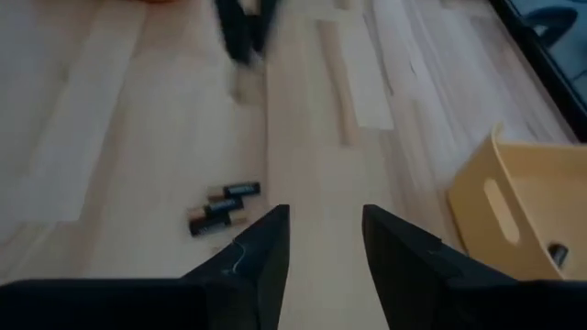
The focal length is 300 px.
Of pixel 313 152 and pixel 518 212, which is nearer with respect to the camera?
pixel 518 212

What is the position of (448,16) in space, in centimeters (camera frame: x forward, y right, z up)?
(45.7, 23.7, 23.2)

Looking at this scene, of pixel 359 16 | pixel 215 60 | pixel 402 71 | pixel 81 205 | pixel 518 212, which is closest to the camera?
pixel 518 212

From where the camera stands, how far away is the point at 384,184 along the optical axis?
0.279 m

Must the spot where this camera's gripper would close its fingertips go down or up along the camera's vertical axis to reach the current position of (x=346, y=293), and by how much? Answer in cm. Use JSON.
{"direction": "down", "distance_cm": 7.6}

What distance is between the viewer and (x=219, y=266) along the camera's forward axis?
6.3 cm

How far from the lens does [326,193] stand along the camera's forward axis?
0.860 ft

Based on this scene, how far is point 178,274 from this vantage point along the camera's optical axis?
0.208 metres

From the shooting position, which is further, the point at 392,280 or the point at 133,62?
the point at 133,62

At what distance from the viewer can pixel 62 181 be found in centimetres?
22.5

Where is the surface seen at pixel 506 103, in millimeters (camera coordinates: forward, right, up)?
(376, 268, 81)

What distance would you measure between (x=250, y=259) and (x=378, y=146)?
256 millimetres

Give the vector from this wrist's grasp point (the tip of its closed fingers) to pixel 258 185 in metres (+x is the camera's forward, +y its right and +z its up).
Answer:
(0.138, -0.041, 0.003)

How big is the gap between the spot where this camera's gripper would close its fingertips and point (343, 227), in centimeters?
14.7

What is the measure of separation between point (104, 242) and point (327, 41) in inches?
12.45

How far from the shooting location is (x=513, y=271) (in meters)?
0.205

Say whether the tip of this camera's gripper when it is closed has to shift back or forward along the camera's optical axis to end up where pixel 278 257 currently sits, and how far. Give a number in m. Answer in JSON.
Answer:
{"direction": "back", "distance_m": 0.030}

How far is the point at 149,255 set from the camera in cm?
21.1

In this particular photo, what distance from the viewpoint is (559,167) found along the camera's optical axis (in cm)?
30.3

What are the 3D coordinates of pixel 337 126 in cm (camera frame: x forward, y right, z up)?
(30.3, 4.2, 4.2)

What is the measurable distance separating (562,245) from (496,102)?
0.615ft

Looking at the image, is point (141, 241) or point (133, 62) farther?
point (133, 62)

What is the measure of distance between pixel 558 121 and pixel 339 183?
1.056ft

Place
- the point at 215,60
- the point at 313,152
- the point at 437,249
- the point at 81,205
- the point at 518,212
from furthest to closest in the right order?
the point at 215,60, the point at 313,152, the point at 81,205, the point at 518,212, the point at 437,249

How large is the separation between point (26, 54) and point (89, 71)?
0.058 m

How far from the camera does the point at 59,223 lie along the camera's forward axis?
210 mm

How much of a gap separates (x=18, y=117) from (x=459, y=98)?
1.460 ft
